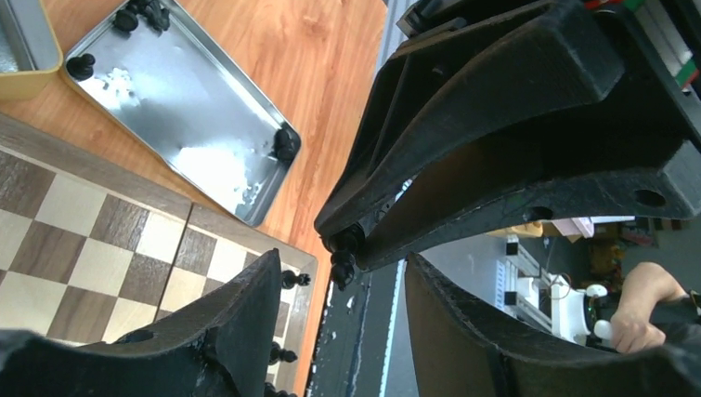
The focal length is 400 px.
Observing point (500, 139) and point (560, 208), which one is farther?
point (500, 139)

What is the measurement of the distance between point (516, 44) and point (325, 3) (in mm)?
474

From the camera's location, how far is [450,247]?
67.5 centimetres

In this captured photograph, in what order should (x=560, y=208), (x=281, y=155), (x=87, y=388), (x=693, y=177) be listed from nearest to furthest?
(x=87, y=388), (x=693, y=177), (x=560, y=208), (x=281, y=155)

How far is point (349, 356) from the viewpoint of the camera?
0.453 meters

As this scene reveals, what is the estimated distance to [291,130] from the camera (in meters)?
0.419

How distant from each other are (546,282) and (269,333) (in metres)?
1.042

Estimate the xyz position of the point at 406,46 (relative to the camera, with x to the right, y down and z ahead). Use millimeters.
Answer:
(22, -59, 159)

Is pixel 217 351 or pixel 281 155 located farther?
pixel 281 155

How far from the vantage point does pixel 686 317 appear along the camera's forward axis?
3.136 ft

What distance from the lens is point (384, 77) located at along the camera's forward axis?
0.556 ft

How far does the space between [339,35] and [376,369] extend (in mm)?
421

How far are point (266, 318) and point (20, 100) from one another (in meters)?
0.253

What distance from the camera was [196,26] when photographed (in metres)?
0.349

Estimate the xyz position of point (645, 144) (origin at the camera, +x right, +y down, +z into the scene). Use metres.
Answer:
(0.078, -0.014, 0.106)

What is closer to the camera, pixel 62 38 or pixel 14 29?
pixel 14 29

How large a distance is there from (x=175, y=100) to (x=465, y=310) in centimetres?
31.7

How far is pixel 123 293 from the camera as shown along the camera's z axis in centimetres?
25.8

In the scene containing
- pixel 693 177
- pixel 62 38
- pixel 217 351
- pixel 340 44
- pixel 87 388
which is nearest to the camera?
pixel 87 388

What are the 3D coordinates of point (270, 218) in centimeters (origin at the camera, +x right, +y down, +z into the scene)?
(-7.9, 2.0, 39.4)

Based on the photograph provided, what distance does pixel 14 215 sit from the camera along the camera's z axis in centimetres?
22.2

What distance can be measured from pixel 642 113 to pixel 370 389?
0.442 m

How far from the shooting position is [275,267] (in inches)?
5.02
